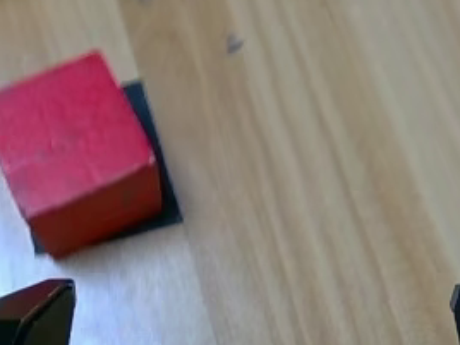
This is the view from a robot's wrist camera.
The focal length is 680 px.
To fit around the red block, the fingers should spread 4.0 centimetres.
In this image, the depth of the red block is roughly 19.2 centimetres.
